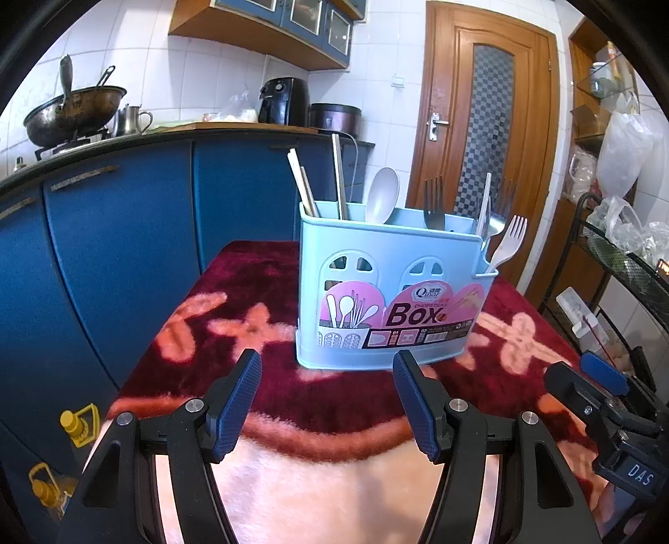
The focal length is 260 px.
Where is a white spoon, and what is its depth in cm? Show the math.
Location: (383, 201)
Edge pixels: (368, 192), (397, 199)
Size in the image = √((397 − 368)² + (199 − 192)²) = 30 px
True size ≈ 2.5 cm
Distance from the camera = focal length × true size / size in the image = 260 × 2.5 / 30 = 21.7 cm
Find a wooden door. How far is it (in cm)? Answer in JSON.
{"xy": [481, 138], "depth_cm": 110.5}
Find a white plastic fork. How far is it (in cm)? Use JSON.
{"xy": [508, 243], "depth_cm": 21.6}
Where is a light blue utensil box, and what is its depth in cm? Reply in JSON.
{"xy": [389, 293], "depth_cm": 19.6}
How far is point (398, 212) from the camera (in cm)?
22.8
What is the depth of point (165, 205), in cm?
49.8
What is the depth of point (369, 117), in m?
1.364
